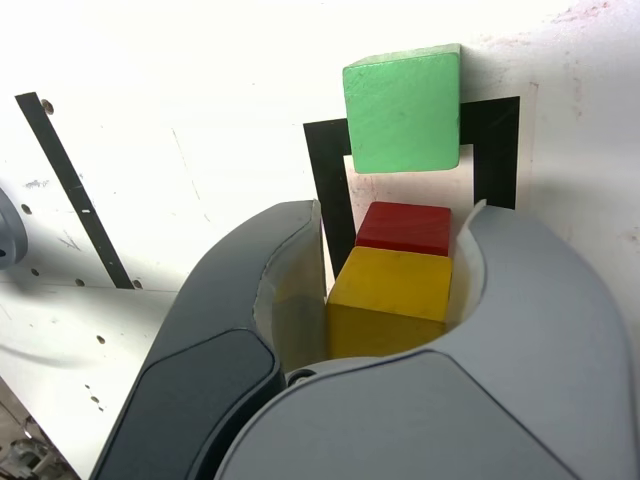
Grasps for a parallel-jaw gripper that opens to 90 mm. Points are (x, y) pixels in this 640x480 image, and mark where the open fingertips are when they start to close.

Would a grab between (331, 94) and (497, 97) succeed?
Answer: Yes

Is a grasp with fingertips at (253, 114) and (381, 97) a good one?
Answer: No

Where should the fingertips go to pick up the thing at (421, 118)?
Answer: [[340, 111], [491, 93]]

